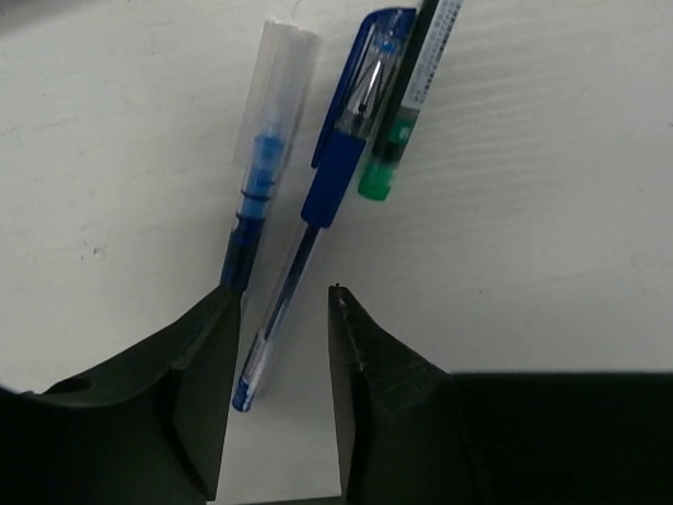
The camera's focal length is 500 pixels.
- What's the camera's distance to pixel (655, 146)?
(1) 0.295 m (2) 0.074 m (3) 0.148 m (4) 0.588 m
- 3
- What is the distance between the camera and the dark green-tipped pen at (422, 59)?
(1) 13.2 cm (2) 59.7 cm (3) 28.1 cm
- 1
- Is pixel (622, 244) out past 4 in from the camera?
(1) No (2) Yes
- 2
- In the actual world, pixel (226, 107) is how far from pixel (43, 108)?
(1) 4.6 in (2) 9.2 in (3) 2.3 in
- 3
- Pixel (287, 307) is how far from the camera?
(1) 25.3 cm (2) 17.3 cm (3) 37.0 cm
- 2
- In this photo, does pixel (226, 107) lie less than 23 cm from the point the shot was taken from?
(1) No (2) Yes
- 2
